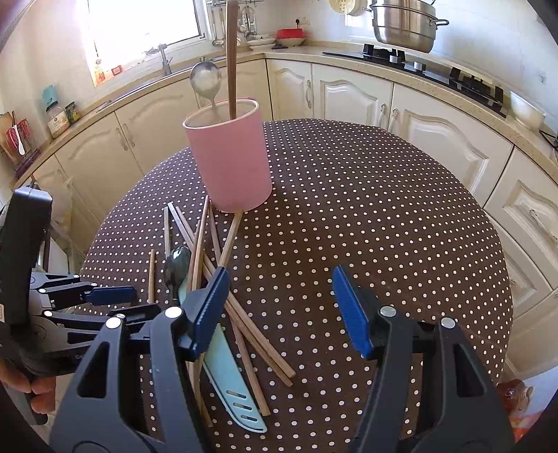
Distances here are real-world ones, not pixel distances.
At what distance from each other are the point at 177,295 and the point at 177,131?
3.576ft

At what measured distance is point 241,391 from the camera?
0.123m

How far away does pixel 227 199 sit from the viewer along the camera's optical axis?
0.235 meters

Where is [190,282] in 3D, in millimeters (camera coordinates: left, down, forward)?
(78, 50, 176)

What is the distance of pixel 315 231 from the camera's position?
0.720 ft

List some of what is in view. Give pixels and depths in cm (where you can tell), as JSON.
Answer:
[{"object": "wooden chopstick", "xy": [231, 57]}, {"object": "metal spoon", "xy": [206, 80], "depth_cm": 19.4}, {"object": "polka-dot table", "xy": [368, 208], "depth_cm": 23.1}, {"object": "pink utensil cup", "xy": [230, 160], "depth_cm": 19.7}, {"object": "steel pot", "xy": [402, 25]}, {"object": "light-blue handle", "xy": [227, 377], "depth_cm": 13.1}]

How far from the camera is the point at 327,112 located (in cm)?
82.9

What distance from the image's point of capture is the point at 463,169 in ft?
1.400

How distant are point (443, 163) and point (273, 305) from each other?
2.063 ft

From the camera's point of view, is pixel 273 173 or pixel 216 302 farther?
pixel 273 173

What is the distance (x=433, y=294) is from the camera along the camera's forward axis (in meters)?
0.155

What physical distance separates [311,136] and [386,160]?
0.134 metres

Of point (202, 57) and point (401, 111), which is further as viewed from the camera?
point (202, 57)

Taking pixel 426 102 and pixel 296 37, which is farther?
pixel 296 37

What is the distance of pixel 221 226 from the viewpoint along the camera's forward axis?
9.35 inches

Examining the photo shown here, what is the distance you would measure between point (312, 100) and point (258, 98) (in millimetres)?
415

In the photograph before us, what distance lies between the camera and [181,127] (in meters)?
0.987

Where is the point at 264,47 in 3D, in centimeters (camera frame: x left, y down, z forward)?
(10.8, -129.8, 117.7)
